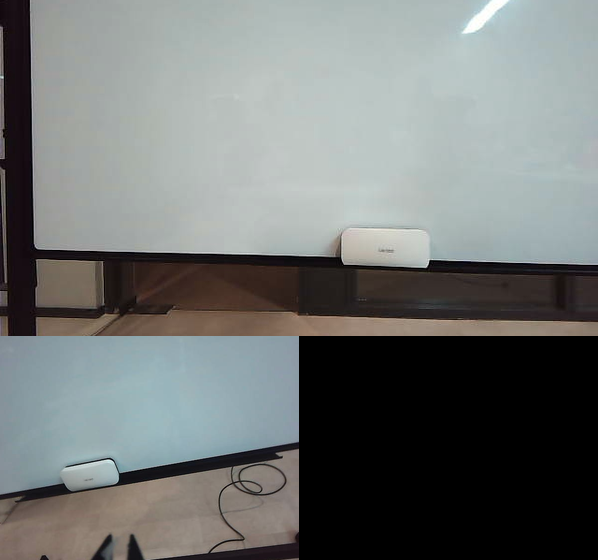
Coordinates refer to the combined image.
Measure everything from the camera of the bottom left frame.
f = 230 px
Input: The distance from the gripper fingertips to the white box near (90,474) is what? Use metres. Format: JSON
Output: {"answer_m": 0.421}
